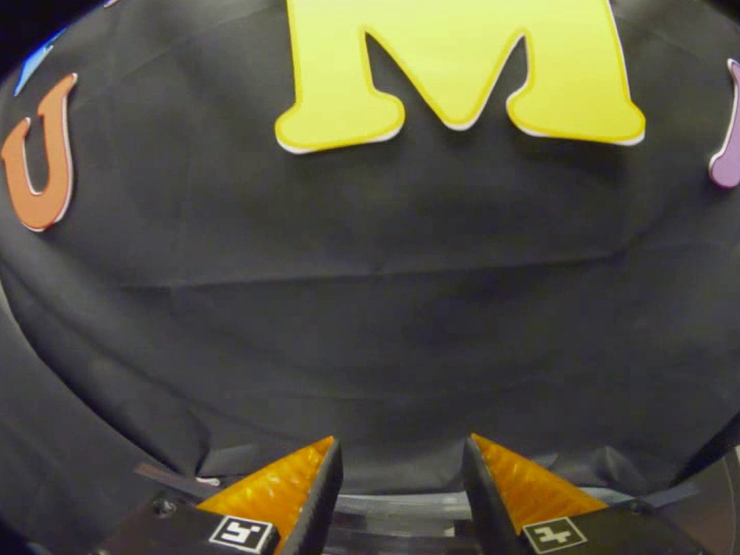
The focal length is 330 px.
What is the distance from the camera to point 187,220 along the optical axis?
1.169 ft

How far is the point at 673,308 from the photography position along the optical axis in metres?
0.394

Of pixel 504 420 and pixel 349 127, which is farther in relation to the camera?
pixel 504 420

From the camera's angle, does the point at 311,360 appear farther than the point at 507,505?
Yes

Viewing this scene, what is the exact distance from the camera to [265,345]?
0.490 meters

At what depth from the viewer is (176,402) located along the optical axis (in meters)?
0.654

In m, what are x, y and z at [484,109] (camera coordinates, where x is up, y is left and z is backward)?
(0.184, -0.099, -0.257)

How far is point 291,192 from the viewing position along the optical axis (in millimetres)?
330

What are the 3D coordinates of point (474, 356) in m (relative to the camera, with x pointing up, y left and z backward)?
(-0.138, -0.160, -0.479)

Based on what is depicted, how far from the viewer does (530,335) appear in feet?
1.462

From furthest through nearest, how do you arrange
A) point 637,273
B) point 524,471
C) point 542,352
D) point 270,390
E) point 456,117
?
1. point 270,390
2. point 542,352
3. point 637,273
4. point 456,117
5. point 524,471

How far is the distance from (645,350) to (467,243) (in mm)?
484

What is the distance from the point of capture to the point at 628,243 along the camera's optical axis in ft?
1.086

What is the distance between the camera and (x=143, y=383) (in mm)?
615

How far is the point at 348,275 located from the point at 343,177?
5.35 inches

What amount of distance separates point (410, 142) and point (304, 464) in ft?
0.980

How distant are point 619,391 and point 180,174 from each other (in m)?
0.923

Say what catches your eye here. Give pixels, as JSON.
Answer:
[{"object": "washing machine", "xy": [401, 540]}]
